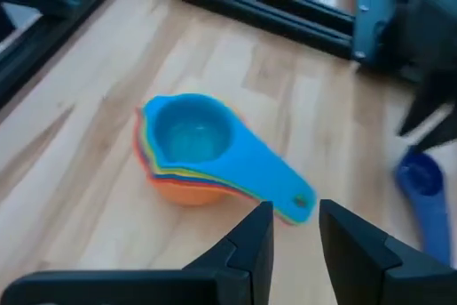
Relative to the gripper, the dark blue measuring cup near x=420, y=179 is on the right.
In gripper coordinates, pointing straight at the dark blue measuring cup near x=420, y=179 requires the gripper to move down.
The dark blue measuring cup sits 30.3 cm from the camera.
